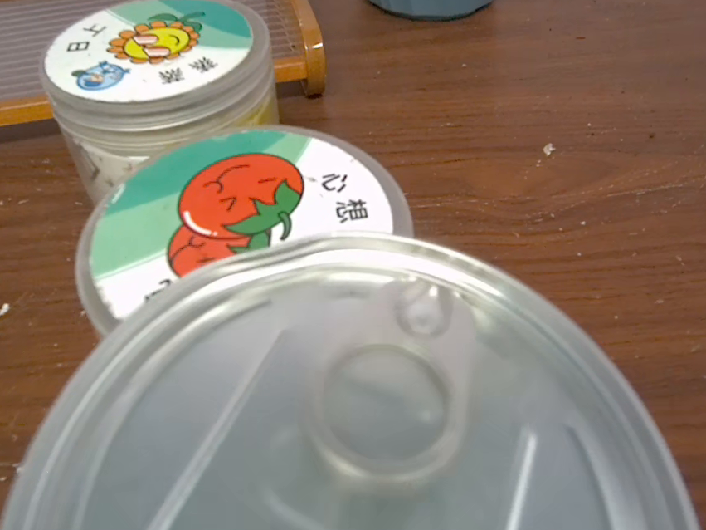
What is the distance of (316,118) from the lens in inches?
13.45

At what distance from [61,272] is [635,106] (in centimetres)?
34.2

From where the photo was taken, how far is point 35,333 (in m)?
0.238

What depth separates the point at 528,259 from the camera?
26.7 cm

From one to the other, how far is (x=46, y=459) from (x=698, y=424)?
0.709ft

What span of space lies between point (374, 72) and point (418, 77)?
30mm

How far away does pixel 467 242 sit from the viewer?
27.3 centimetres

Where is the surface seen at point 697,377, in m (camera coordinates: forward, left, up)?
(0.223, -0.130, -0.039)

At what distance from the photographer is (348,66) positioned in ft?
1.259

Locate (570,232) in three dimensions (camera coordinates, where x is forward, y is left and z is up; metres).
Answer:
(0.279, -0.105, 0.016)

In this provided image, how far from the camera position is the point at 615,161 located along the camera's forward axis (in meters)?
0.316

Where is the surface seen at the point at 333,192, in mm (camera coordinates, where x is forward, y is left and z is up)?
(160, 6, 20)

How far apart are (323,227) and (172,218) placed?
4.2 centimetres

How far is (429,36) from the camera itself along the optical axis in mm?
410

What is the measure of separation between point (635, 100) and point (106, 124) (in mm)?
315

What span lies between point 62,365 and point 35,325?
28 millimetres

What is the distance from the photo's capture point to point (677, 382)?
0.727 ft

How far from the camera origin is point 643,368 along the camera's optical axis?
227mm
